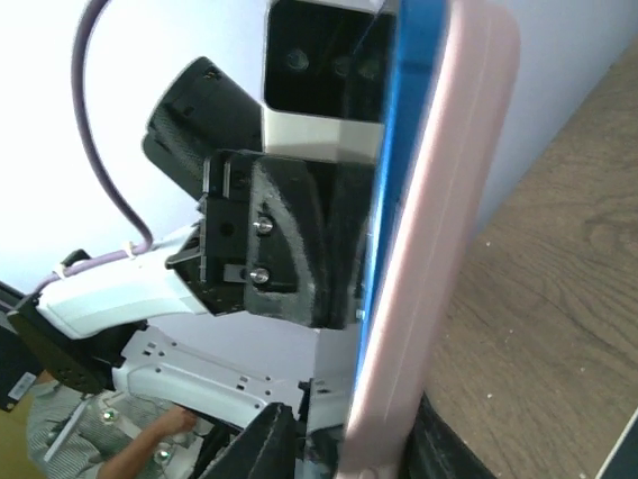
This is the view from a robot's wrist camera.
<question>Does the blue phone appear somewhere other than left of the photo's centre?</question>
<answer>Yes.</answer>
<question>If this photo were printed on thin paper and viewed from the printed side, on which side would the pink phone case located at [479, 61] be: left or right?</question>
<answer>Right.</answer>
